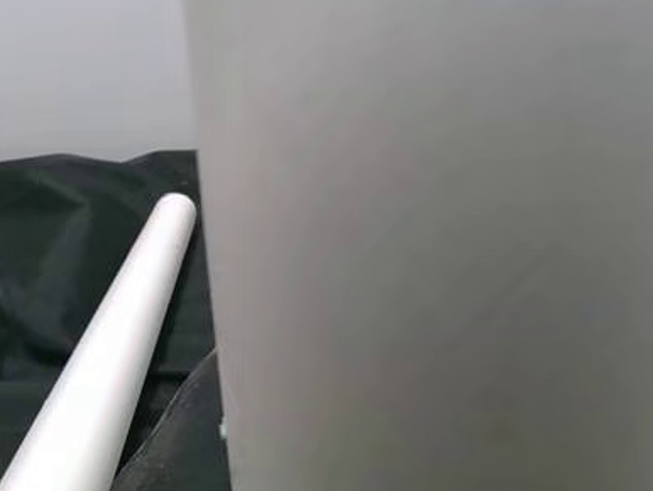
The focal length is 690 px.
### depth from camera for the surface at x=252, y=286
I'd estimate 58 mm.

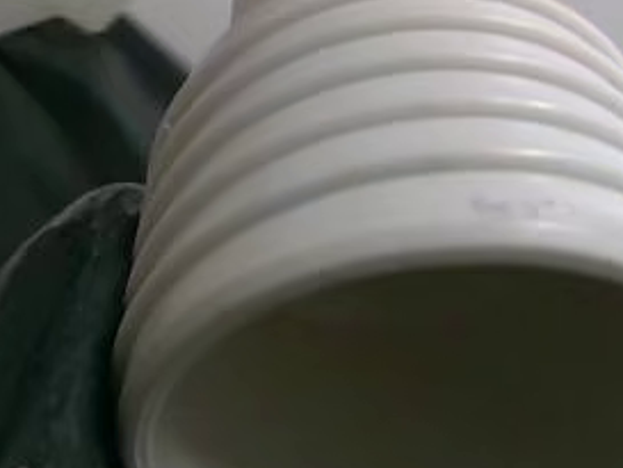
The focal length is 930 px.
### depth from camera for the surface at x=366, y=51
I'd estimate 65 mm.

